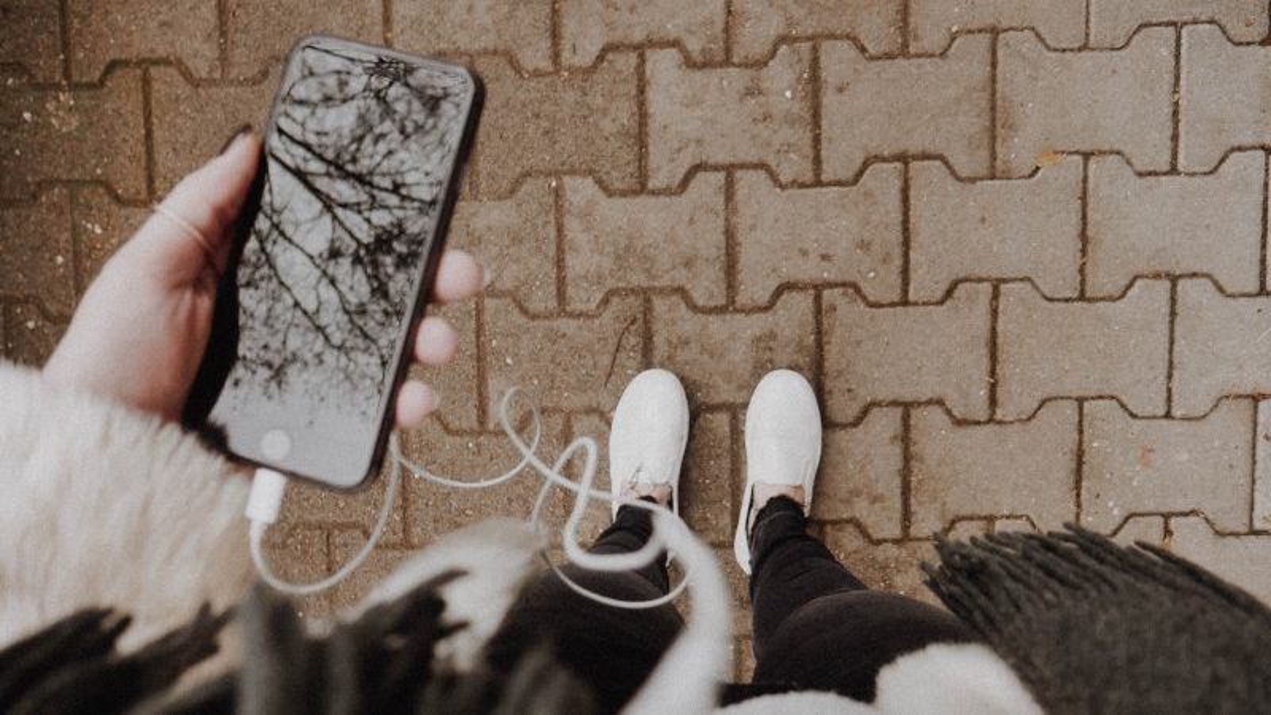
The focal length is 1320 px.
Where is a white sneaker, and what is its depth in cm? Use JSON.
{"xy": [779, 445], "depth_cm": 148.5}
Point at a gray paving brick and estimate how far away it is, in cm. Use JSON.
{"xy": [1090, 88], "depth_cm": 151.4}
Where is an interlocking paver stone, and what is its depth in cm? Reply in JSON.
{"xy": [906, 107], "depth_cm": 151.9}
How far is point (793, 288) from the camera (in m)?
1.540
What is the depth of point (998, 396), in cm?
154.9
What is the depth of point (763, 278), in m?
1.540
